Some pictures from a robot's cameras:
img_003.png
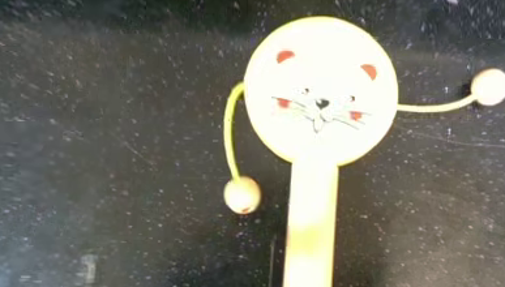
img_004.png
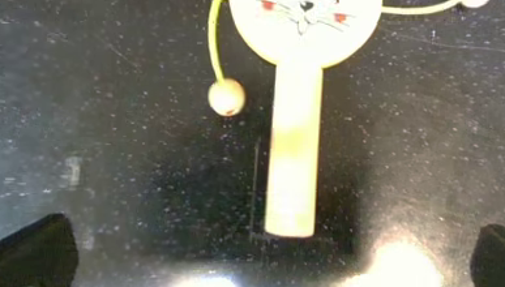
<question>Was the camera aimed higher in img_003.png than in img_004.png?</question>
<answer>Yes</answer>
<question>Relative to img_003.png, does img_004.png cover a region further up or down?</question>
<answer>Down</answer>
